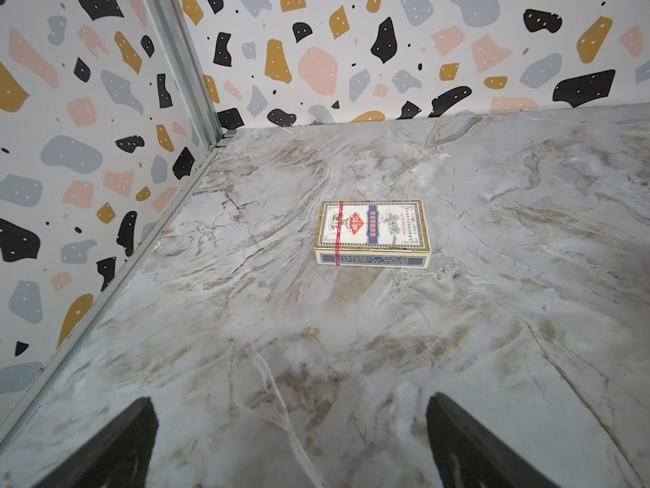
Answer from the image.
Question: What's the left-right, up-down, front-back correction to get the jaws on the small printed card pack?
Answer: 6.6 cm to the right, 0.1 cm up, 14.4 cm forward

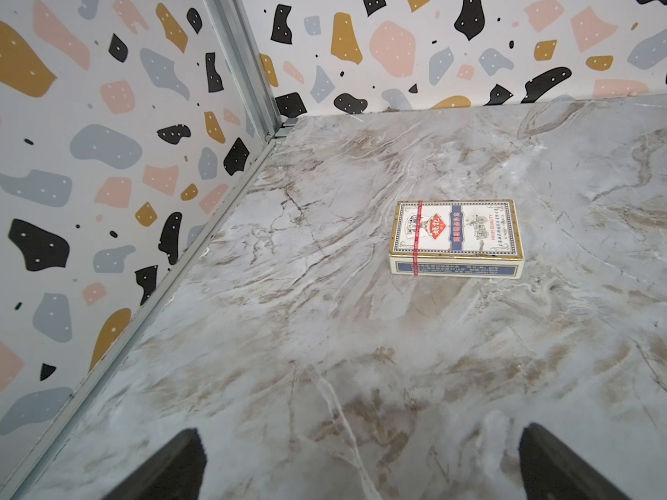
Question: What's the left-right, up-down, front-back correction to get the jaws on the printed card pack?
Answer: 6.6 cm to the right, 0.1 cm up, 14.5 cm forward

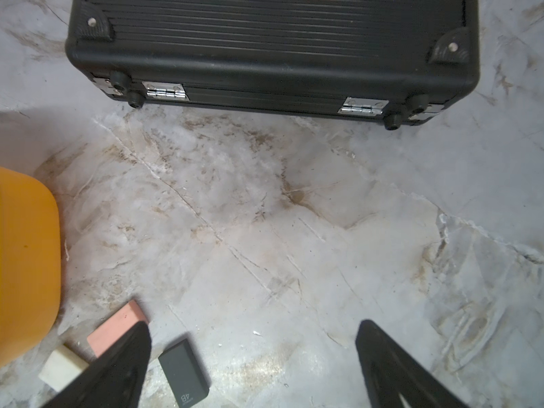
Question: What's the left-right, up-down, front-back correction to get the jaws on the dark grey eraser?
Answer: 5.9 cm to the left, 11.2 cm down, 4.7 cm forward

